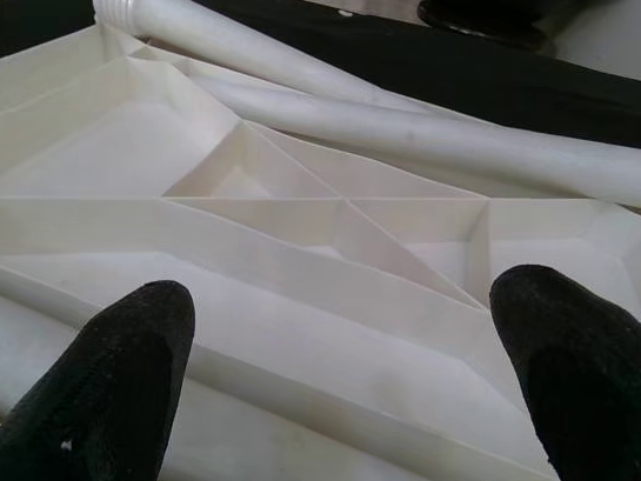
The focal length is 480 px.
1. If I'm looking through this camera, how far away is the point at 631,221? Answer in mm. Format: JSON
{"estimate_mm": 337}
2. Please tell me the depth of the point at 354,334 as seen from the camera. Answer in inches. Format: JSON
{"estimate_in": 9.5}
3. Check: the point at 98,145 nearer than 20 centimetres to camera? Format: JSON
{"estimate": false}
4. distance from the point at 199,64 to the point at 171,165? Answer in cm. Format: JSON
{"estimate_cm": 10.7}
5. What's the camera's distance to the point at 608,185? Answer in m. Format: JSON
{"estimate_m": 0.334}
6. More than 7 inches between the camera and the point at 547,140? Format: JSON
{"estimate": true}
